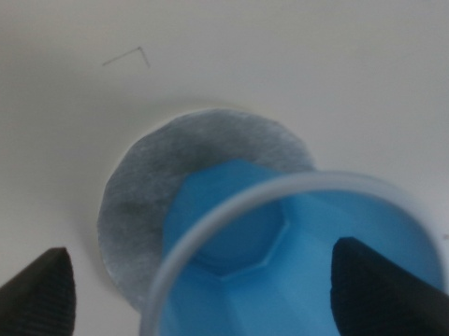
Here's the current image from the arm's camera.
how far in front of the tool tip is the cup at (267, 234), along the approach
(in inches)
Answer: Around 2.5in to go.
Before grasping the cup at (267, 234), does the gripper need to go left? Write 1 for yes and 0 for no.
Answer: 0
